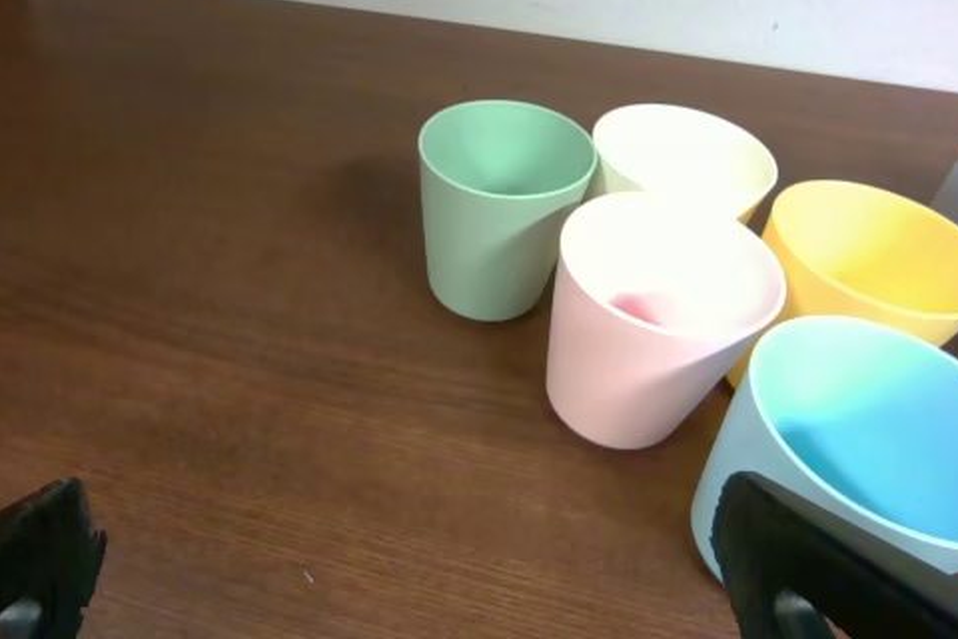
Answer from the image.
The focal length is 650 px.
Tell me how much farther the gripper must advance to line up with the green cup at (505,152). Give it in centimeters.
23.6 cm
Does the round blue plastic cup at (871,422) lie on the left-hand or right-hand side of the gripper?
right
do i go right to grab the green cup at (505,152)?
yep
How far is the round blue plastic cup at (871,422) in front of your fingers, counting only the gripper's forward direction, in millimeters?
106 mm
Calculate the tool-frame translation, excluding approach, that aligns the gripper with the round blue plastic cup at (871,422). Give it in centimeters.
right 15.7 cm; down 6.8 cm
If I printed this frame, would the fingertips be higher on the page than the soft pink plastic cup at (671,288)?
nope
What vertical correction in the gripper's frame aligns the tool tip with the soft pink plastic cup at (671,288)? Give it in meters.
down 0.049 m
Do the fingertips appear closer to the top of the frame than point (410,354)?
nope
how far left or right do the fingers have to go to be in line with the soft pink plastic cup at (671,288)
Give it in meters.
right 0.108 m
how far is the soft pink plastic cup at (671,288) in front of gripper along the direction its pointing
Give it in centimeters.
17.1 cm
